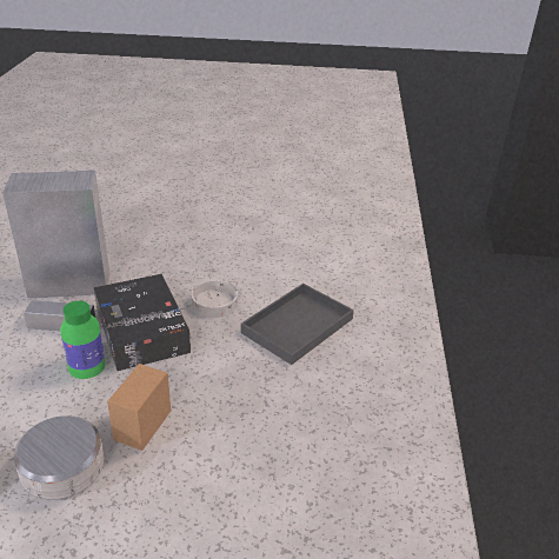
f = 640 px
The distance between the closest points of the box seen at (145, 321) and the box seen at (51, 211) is 3.3 cm.
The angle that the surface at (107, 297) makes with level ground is 0°.
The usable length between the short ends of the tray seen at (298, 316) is 12.2 cm.
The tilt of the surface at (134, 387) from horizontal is 0°.
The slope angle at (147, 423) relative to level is 90°.
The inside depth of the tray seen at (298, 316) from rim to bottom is 1.3 cm.
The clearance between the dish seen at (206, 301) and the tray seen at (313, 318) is 3.8 cm.
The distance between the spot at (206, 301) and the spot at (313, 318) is 15.1 cm.
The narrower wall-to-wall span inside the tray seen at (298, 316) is 8.3 cm.
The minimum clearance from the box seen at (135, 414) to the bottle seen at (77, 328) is 7.6 cm.
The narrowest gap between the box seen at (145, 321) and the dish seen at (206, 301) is 3.0 cm.
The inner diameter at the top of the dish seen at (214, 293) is 6.0 cm.
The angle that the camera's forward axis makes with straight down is 55°.
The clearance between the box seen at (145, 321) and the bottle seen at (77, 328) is 1.0 cm.
